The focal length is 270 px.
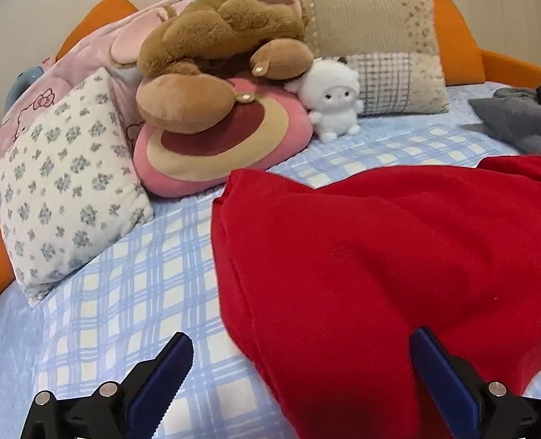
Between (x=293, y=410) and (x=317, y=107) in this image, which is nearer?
(x=293, y=410)

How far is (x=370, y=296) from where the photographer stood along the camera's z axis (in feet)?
0.35

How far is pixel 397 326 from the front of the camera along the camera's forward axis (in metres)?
0.10

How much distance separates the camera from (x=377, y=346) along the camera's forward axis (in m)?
0.09

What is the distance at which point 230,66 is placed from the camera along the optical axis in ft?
1.49

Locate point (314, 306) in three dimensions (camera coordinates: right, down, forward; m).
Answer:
(0.019, 0.037, 0.111)

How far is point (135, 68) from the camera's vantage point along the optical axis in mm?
400

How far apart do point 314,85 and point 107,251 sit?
0.48 meters

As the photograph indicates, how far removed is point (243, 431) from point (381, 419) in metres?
0.13

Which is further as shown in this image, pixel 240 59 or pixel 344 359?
pixel 240 59

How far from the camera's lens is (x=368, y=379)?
8.7 cm

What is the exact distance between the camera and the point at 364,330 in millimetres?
99

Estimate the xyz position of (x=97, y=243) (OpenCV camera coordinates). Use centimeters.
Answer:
(-31.9, 3.0, 42.3)

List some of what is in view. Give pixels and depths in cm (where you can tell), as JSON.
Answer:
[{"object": "big red garment", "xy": [404, 254]}, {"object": "blue checked bedsheet", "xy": [129, 307], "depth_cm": 30.7}]

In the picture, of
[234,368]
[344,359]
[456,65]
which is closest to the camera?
[344,359]

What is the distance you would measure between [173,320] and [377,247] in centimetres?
23.7

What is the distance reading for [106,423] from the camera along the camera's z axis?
52 millimetres

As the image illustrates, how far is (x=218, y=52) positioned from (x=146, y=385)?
0.48m
